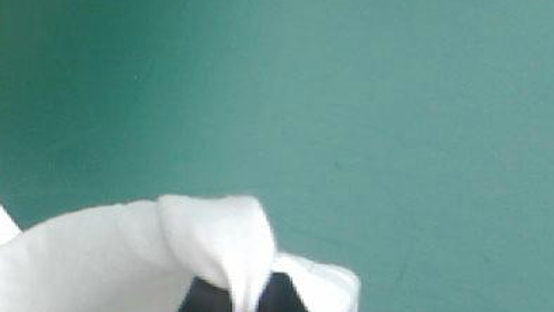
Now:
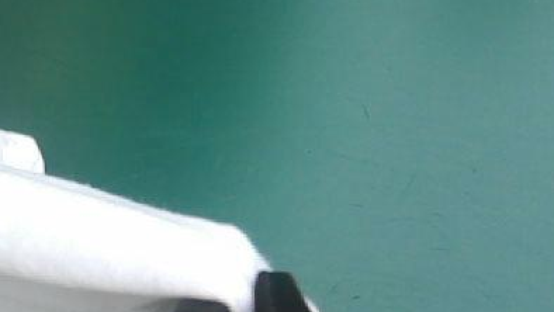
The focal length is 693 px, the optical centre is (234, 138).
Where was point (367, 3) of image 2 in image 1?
[343, 0]
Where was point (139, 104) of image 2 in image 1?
[19, 146]
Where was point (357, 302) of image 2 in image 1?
out of view
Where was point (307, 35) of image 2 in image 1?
[259, 46]
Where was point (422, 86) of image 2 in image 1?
[416, 130]
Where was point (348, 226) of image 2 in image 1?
out of view
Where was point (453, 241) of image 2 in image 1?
out of view
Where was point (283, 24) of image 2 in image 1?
[226, 28]
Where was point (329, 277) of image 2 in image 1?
out of view
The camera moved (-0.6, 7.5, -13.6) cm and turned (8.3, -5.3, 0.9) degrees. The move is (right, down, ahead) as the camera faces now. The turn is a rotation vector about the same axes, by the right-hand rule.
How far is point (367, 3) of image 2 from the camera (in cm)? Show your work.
Match in image 1: (343, 0)
Lens distortion: small
Without the rotation = (343, 0) rotated by (-8.3, 5.3, -0.9) degrees = (406, 98)
Parallax in y = 98 - 3 = 95 px
Pixels from centre = 98 - 138 = -40 px
Depth = (focal length * move down - pixels from centre * move ahead) / parallax = (693 * 7.5 - (-40) * (-13.6)) / 95 = (5197.5 - 544) / 95 = 4653.5 / 95 = 49.0 cm
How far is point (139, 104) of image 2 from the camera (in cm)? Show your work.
Match in image 1: (19, 146)
Lens distortion: small
Without the rotation = (19, 146) rotated by (-8.3, 5.3, -0.9) degrees = (86, 249)
Parallax in y = 249 - 104 = 145 px
Pixels from centre = 249 - 138 = 111 px
Depth = (focal length * move down - pixels from centre * move ahead) / parallax = (693 * 7.5 - 111 * (-13.6)) / 145 = (5197.5 - (-1509.6)) / 145 = 6707.1 / 145 = 46.3 cm
